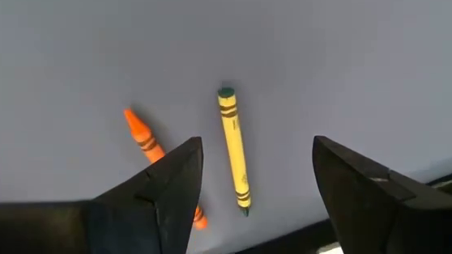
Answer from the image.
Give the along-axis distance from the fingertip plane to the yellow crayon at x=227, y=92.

about 26mm

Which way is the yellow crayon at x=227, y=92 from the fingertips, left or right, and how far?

14mm left

